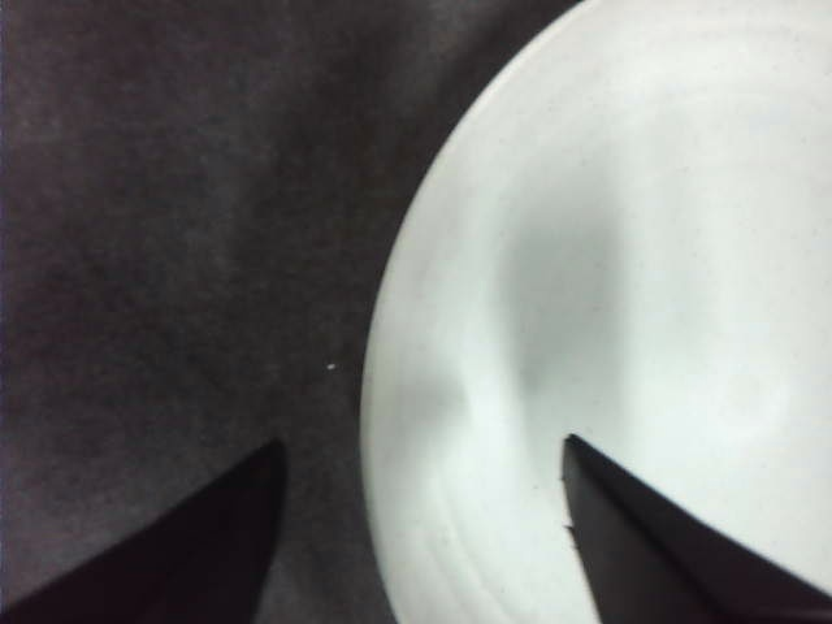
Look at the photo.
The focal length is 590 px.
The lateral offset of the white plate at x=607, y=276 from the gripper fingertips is 4 centimeters right.
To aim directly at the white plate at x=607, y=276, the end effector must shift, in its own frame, up.
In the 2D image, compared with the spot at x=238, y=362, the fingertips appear lower.
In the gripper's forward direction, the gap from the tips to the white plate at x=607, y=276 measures 3 centimeters.
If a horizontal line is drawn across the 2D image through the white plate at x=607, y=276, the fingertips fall below it.
